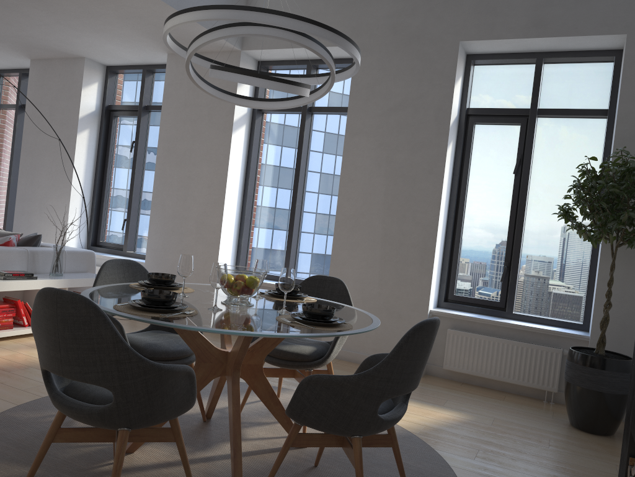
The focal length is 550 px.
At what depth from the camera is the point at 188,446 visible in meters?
2.86

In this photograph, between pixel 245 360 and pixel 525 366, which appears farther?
pixel 525 366

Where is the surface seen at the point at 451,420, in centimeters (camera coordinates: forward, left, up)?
(381, -93, -126)

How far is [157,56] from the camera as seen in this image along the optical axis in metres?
6.41

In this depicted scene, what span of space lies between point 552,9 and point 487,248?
2.10m

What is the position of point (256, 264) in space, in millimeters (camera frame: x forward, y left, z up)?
(3151, 350, -147)

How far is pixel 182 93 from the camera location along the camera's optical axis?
616cm

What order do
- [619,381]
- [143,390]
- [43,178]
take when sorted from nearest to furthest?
[143,390] < [619,381] < [43,178]

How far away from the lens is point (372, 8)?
5229mm

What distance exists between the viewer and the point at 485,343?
186 inches

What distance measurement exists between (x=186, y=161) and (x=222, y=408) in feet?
11.0

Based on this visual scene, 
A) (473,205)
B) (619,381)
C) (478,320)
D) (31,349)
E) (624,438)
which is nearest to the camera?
(624,438)

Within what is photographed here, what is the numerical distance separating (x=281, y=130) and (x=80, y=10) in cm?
227

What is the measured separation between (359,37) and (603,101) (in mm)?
2258

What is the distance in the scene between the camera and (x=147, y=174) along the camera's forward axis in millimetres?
6930

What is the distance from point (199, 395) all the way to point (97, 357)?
1.39m

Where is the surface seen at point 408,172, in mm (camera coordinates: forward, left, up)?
(5025, -830, 604)

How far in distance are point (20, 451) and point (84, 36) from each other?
4.80 metres

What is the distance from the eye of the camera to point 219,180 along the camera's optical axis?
19.4 ft

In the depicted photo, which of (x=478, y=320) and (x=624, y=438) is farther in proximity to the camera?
(x=478, y=320)

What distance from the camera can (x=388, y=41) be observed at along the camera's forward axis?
515cm

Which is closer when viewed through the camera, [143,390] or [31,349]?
[143,390]

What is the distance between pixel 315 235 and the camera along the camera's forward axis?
592 cm
